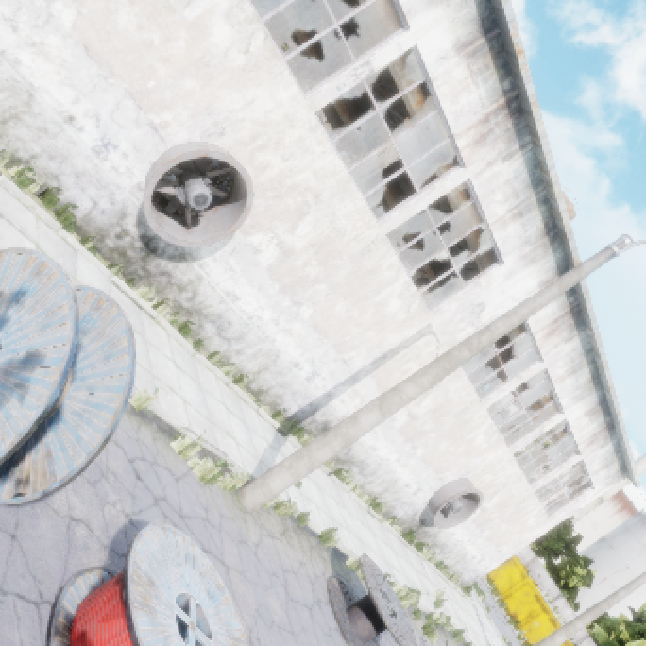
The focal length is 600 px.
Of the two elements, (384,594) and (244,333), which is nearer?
(384,594)

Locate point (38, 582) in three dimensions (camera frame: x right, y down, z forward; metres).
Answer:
(-2.72, 2.41, 6.31)

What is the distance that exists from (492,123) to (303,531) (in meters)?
10.5

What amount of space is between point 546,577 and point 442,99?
46882 mm

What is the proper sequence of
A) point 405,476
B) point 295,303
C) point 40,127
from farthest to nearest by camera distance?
point 405,476 → point 295,303 → point 40,127

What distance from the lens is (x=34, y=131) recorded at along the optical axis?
1045cm

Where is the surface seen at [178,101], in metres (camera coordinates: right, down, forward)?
(-2.76, -4.26, 11.00)

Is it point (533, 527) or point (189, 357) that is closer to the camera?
point (189, 357)

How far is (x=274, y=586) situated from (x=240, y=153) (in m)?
8.08

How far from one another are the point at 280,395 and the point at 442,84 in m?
9.60

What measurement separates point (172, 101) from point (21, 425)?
312 inches

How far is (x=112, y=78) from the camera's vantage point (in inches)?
405

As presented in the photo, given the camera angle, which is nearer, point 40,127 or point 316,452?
point 40,127

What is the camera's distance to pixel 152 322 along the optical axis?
43.5ft

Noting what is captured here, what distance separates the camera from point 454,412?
21772 mm

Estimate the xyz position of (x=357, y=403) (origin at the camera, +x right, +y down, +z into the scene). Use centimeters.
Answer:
(109, 231, 1933)

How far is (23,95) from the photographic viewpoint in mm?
9969

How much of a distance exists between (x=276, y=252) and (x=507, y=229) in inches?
267

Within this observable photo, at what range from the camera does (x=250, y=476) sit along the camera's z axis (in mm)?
13029

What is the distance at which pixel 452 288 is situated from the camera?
1642 inches

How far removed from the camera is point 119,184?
38.4ft

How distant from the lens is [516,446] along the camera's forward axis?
82.5ft

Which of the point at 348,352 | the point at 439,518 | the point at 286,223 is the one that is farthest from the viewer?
the point at 439,518
